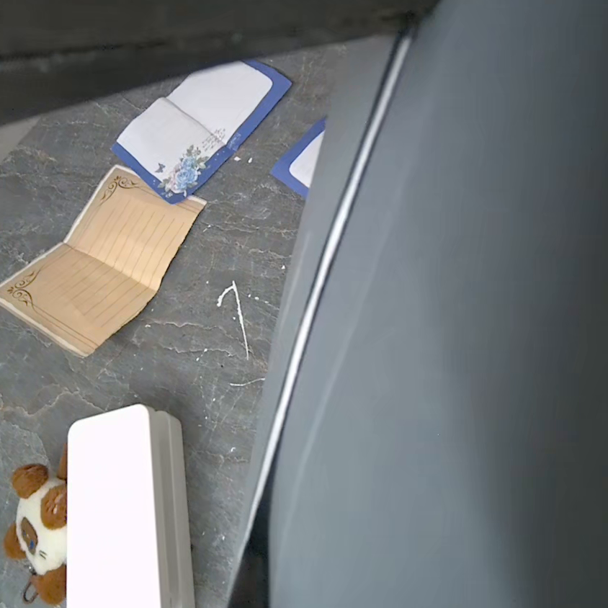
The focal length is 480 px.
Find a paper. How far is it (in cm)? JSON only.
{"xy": [94, 282], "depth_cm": 45.2}
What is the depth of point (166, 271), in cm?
45.0
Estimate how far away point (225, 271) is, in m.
0.434
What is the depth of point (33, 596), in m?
0.370
